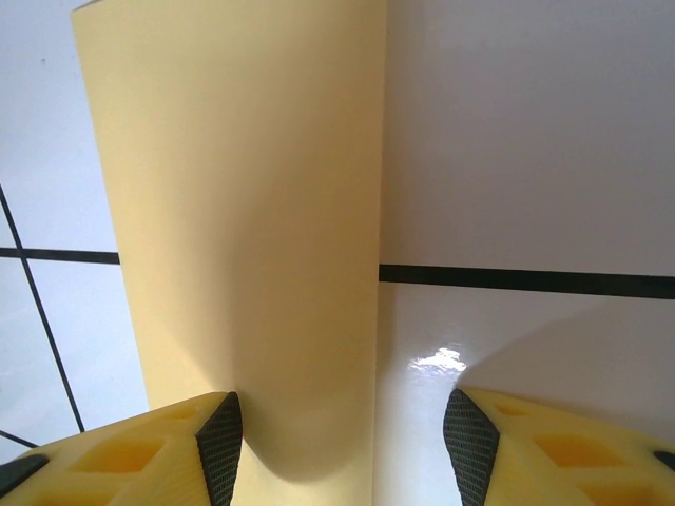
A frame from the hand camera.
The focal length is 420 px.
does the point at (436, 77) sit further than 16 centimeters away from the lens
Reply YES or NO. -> NO
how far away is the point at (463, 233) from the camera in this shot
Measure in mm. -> about 80 millimeters
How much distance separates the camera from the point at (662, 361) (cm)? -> about 7.1 centimeters
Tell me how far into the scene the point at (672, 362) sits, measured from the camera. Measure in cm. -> about 7.1 centimeters
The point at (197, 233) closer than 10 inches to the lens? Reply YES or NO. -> YES
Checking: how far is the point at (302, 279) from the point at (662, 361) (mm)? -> about 70 millimeters
